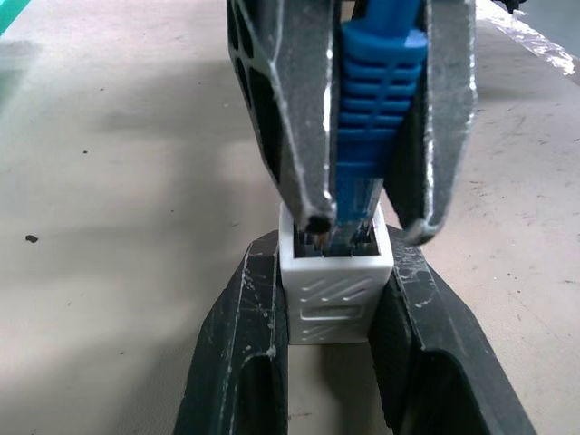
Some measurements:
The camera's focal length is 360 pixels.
- In terms of depth, which comes first from the camera: the spot at pixel [500, 136] or the spot at pixel [317, 315]?
= spot at pixel [317, 315]
- Tell me if the white coupler at [333, 289] is nearer to the camera than 12 cm.
= Yep
- If I'm looking through this camera, how far away is the spot at pixel [190, 273]? Answer in cm. Leave out the unit.
= 9.9
- Could you estimate how far the spot at pixel [92, 266] is from the camera? Answer in cm. Leave out the unit.
= 9.9
